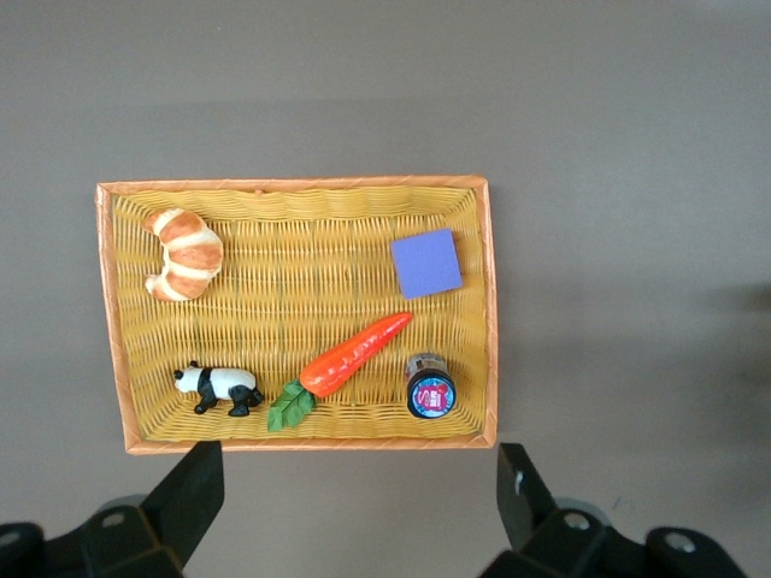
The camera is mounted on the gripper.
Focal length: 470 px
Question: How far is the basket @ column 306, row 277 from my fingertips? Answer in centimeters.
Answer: 38.8cm

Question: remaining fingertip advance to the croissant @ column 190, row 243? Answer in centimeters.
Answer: 32.6cm

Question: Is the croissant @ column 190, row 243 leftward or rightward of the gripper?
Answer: Left

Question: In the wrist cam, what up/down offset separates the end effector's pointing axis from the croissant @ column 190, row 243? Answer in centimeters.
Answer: 8.6cm up

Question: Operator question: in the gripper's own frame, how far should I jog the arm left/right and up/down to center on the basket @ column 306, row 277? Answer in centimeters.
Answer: 8.5cm left, 4.8cm up

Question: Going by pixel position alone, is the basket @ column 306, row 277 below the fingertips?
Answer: No

